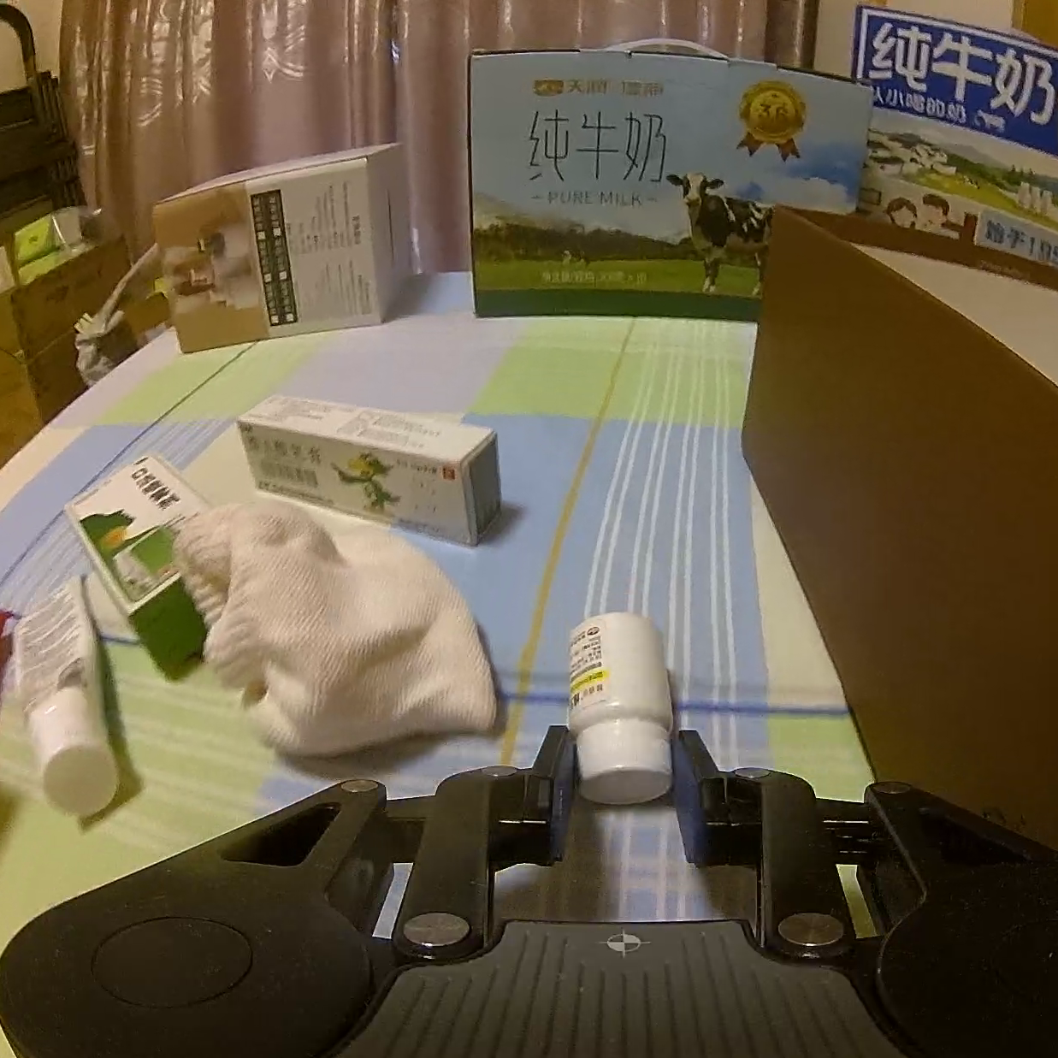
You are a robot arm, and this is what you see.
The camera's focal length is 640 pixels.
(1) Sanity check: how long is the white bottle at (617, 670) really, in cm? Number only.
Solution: 4.6
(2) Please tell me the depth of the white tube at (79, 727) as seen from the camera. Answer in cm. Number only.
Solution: 13.7
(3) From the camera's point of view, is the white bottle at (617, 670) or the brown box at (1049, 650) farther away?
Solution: white bottle
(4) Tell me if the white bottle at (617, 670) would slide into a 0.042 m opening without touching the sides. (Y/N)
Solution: Y
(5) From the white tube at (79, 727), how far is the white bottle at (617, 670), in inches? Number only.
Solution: 6.4
